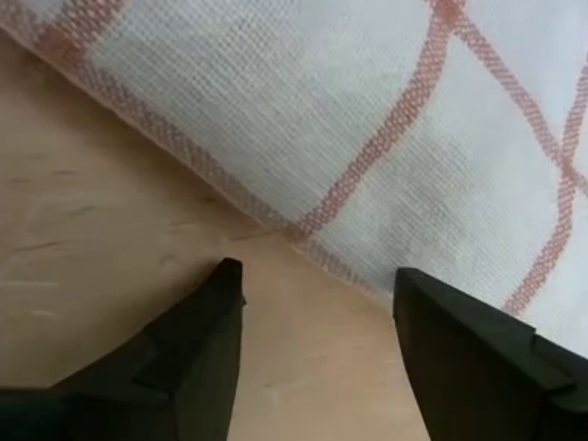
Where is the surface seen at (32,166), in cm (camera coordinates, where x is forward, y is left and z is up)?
(8.3, 4.6, 0.9)

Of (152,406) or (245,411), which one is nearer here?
(152,406)

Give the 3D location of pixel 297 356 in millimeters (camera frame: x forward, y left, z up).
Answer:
(126, -1, -34)

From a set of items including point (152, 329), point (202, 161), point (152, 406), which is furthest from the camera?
point (202, 161)

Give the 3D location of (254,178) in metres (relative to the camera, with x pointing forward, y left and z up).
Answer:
(0.097, 0.008, 0.008)

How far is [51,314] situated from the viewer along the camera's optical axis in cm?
8.6

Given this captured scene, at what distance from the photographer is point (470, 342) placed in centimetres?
7.4

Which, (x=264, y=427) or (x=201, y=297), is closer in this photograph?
(x=201, y=297)

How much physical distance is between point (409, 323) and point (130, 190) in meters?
0.059

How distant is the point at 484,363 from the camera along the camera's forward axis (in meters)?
0.070

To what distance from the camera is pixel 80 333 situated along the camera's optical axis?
90 mm

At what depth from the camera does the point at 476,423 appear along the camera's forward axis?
73 millimetres

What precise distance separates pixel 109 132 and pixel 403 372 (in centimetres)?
11.4

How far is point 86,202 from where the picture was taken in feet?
0.294

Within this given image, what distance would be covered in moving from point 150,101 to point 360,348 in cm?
9.1

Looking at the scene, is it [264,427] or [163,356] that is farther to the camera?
[264,427]

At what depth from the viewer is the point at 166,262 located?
101 millimetres

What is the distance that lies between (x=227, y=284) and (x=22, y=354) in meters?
0.038

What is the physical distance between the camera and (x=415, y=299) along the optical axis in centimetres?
9.2

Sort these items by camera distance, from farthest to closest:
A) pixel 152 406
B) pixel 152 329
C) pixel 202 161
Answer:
pixel 202 161, pixel 152 329, pixel 152 406

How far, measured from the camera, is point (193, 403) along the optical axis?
0.215 ft
